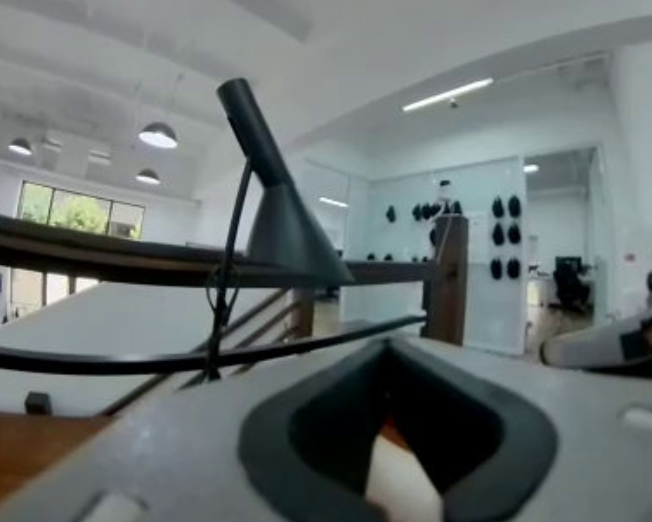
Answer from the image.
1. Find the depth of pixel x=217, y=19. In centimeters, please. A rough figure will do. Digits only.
249
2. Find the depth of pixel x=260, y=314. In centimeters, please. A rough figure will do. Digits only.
224
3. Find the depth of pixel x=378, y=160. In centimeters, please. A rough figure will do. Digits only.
420
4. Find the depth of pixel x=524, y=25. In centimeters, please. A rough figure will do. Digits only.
79
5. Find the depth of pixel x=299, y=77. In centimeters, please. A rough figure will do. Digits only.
281
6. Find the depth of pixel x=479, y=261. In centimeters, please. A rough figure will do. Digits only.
298
